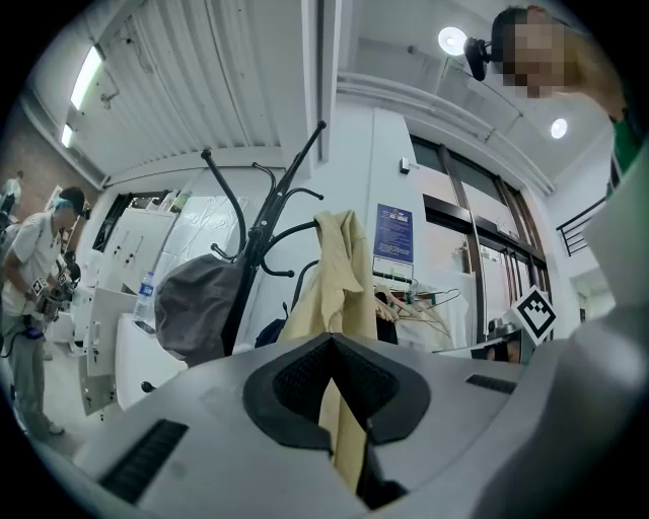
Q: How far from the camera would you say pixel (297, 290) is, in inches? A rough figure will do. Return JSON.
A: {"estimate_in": 28}
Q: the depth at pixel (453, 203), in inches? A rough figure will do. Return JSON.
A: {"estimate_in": 68}
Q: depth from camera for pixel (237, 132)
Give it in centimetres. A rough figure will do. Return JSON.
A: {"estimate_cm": 111}
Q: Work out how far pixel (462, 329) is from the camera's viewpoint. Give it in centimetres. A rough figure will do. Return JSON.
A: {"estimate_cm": 68}
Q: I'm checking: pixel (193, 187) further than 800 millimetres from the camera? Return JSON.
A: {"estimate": true}
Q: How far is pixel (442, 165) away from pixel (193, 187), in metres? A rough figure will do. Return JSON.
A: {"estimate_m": 3.70}
